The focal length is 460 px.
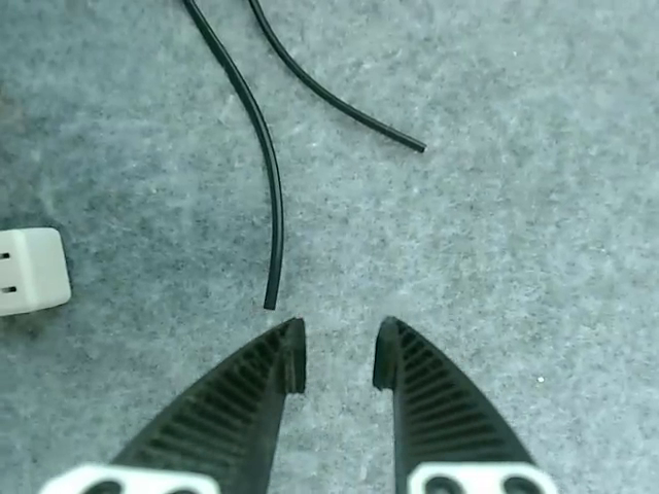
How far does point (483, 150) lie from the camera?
0.169 metres

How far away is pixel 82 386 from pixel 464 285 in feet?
0.495

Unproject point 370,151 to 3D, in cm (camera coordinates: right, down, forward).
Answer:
(1.1, -3.5, 17.1)

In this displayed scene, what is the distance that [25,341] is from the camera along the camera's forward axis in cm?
18.0

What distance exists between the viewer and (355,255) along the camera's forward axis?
0.173 metres

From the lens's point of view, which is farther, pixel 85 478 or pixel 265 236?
pixel 265 236

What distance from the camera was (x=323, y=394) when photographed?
0.175 meters

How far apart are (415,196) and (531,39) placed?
2.73 inches

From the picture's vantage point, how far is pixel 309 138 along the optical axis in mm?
172

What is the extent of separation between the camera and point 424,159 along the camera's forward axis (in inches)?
6.70

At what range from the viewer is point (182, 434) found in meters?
0.085

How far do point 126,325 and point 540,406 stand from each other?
0.158 m

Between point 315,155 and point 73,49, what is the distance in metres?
0.099

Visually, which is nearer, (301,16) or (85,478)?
(85,478)

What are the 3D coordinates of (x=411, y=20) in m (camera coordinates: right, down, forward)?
(0.025, -0.082, 0.169)

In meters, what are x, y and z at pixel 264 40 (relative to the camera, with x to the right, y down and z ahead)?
(-0.028, -0.076, 0.172)

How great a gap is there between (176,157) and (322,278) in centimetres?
7.1

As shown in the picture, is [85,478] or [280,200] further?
[280,200]

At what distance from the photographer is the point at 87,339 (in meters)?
0.179

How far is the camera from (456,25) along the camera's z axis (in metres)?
0.168

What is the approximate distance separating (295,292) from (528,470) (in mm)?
109
